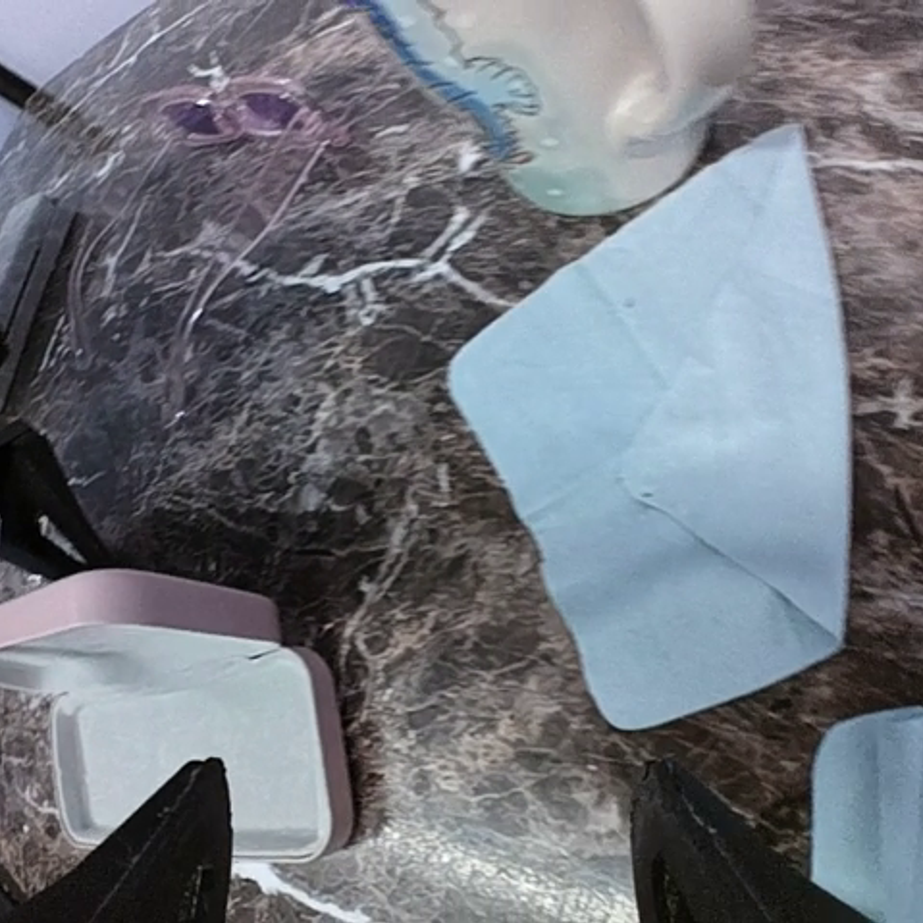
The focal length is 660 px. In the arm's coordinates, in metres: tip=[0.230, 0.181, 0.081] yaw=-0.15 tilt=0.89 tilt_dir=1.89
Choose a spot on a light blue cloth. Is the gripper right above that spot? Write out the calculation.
Light blue cloth: at (654, 405)
Going straight down, the gripper lands at: (577, 746)
Gap right in the picture ≈ 0.027 m
Gap up in the picture ≈ 0.087 m
Picture right, in the arm's axes = (cos(yaw), sin(yaw)) = (cos(-0.15), sin(-0.15)) = (0.989, -0.149)
Picture up, in the arm's axes = (-sin(yaw), cos(yaw)) = (0.149, 0.989)
Move = gap right × picture right + gap up × picture up = 0.027 × (0.989, -0.149) + 0.087 × (0.149, 0.989) = (0.040, 0.082) m
New position = tip + move = (0.230, 0.181) + (0.040, 0.082) = (0.270, 0.263) m
Length of the move = √(0.040² + 0.082²) = 0.091 m
Lined up (within 0.02 m)? 0.091 ≥ 0.02, so no
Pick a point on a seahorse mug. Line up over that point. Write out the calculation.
Seahorse mug: at (594, 95)
Going straight down, the gripper lands at: (577, 746)
Gap right in the picture ≈ 0.035 m
Gap up in the picture ≈ 0.148 m
Picture right, in the arm's axes = (cos(yaw), sin(yaw)) = (cos(-0.15), sin(-0.15)) = (0.989, -0.149)
Picture up, in the arm's axes = (-sin(yaw), cos(yaw)) = (0.149, 0.989)
Move = gap right × picture right + gap up × picture up = 0.035 × (0.989, -0.149) + 0.148 × (0.149, 0.989) = (0.057, 0.141) m
New position = tip + move = (0.230, 0.181) + (0.057, 0.141) = (0.287, 0.322) m
Length of the move = √(0.057² + 0.141²) = 0.152 m
Lined up before moving (within 0.02 m)? 0.152 ≥ 0.02, so no
